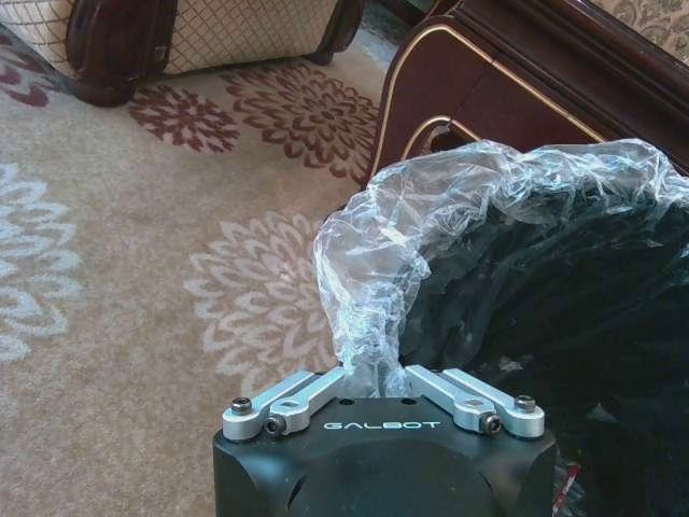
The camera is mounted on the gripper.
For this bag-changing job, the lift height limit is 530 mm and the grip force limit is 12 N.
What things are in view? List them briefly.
Gripper, clear plastic bag, dark bin, patterned carpet, wooden furniture
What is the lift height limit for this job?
530 mm
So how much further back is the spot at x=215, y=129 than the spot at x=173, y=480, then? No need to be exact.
44 cm
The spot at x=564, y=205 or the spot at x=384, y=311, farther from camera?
the spot at x=564, y=205
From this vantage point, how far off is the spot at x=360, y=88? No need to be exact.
140 cm
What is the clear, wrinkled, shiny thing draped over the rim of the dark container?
A clear plastic bag
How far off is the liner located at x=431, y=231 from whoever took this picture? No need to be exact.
19 cm
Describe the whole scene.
A black gripper with silver fingers is at the edge of a dark bin lined with clear plastic. The bin stands on a beige carpet with flower patterns, next to dark reddish-brown furniture with gold trim. Part of a seat with diamond-patterned upholstery shows at the top left.
